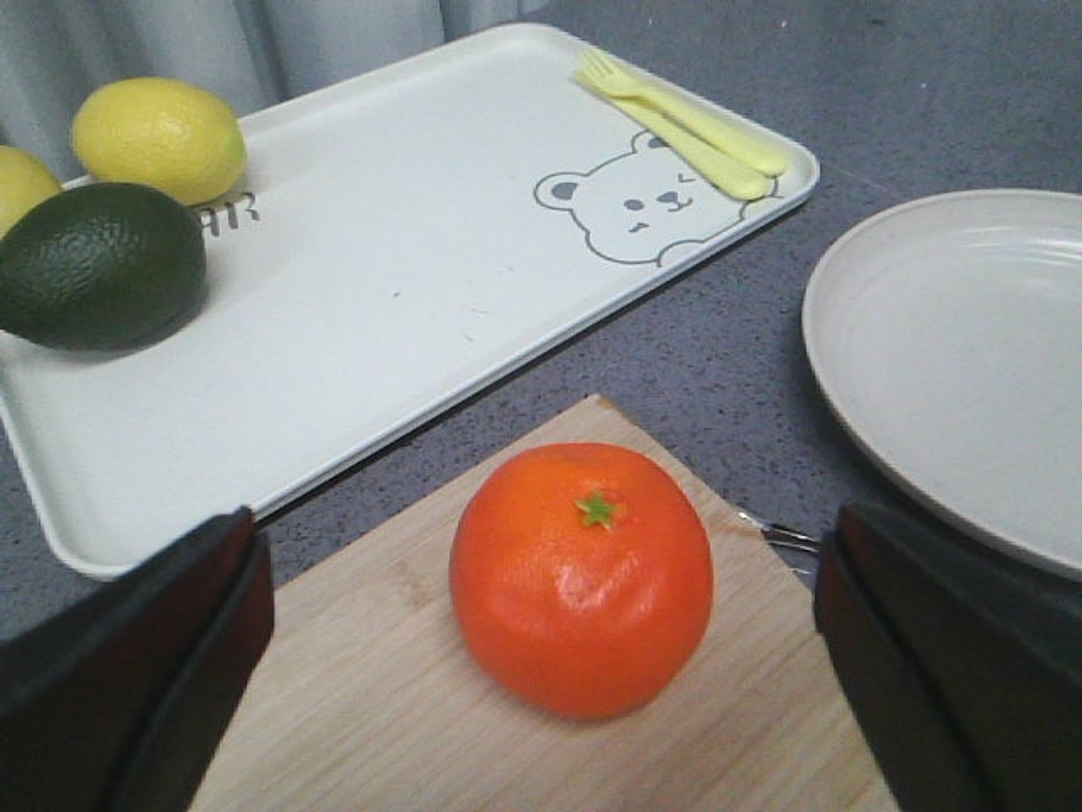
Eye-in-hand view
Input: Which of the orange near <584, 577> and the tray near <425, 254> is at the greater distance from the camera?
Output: That's the tray.
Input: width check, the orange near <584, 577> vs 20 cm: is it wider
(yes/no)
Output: no
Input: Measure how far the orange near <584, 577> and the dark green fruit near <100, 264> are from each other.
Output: Estimated: 23.5 cm.
